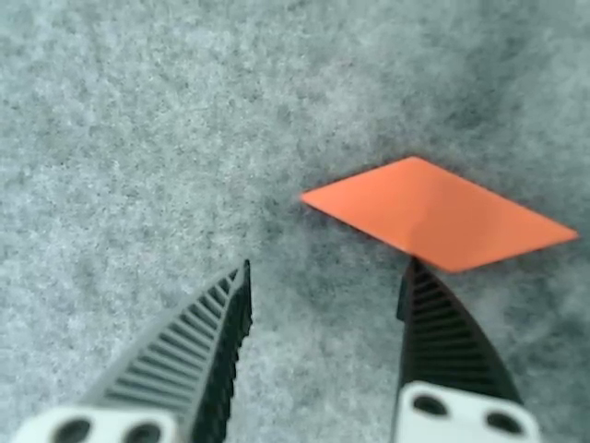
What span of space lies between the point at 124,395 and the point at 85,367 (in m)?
0.08

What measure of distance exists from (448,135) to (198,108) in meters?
0.07

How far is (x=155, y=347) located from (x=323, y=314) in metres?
0.06

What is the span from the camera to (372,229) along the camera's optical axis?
4.74 inches

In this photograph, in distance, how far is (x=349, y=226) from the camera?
0.13 meters

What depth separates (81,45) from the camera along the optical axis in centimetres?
13.0

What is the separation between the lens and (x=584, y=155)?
117 mm

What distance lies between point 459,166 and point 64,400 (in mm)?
153

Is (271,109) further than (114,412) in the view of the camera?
Yes

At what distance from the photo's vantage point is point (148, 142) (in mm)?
133

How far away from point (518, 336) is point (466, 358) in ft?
0.17

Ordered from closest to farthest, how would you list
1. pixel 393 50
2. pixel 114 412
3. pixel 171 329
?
pixel 114 412
pixel 171 329
pixel 393 50

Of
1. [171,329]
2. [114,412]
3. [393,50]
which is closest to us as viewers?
[114,412]

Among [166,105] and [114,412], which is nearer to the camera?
[114,412]

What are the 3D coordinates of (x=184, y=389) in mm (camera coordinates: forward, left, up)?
(83, 22, -33)

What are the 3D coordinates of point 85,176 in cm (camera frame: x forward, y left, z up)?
(13.7, 6.8, 1.5)

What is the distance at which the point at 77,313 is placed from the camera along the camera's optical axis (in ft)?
0.47

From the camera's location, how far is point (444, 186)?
0.12m

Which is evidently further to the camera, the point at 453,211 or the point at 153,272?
the point at 153,272

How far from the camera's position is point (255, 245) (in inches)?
5.21

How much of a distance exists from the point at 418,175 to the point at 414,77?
29 mm

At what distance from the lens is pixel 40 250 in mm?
142

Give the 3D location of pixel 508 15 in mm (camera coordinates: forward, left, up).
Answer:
(116, -60, 58)
